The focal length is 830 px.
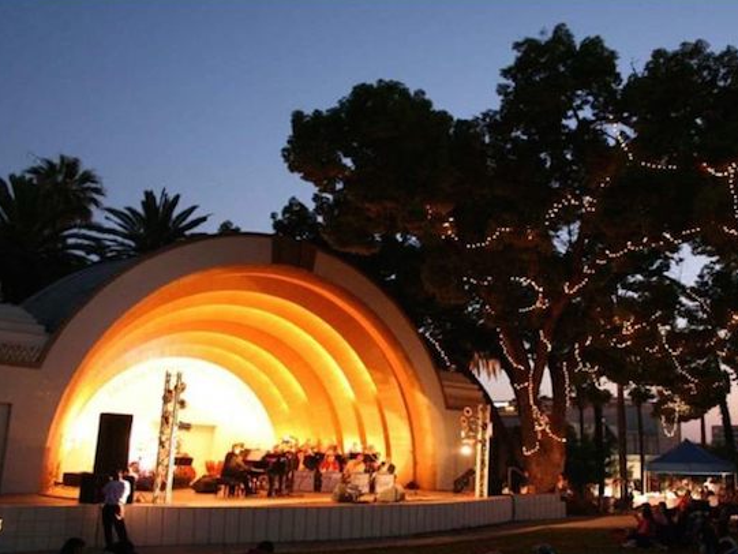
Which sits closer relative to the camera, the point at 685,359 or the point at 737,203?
the point at 737,203

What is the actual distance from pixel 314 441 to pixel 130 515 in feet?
42.5

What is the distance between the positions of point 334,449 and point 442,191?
898cm

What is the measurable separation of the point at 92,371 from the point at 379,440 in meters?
9.02

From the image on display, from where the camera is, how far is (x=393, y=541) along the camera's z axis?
50.5 feet

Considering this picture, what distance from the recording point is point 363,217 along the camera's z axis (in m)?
20.3

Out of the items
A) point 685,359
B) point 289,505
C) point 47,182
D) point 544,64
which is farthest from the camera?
point 47,182

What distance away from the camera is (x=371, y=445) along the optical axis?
82.2ft

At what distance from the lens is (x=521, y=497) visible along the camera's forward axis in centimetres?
2060

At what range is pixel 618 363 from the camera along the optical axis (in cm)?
2428

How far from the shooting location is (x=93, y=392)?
21.4 metres

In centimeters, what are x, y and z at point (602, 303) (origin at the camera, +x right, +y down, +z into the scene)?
(617, 70, 2172)

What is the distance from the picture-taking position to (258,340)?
2522cm

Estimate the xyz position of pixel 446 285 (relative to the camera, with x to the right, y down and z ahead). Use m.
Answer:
(1.94, 0.22, 20.67)

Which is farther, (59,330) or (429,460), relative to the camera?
(429,460)

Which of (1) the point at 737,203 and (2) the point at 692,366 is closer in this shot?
(1) the point at 737,203

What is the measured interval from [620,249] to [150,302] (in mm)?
11310

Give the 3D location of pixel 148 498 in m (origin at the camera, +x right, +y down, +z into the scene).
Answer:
(-4.13, 4.15, 15.75)

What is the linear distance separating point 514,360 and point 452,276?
368 centimetres

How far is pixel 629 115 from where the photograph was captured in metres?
18.9

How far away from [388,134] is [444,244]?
375cm

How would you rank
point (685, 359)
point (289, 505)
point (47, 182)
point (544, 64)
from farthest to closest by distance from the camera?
1. point (47, 182)
2. point (685, 359)
3. point (544, 64)
4. point (289, 505)

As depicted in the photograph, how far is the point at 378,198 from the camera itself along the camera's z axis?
19331 millimetres
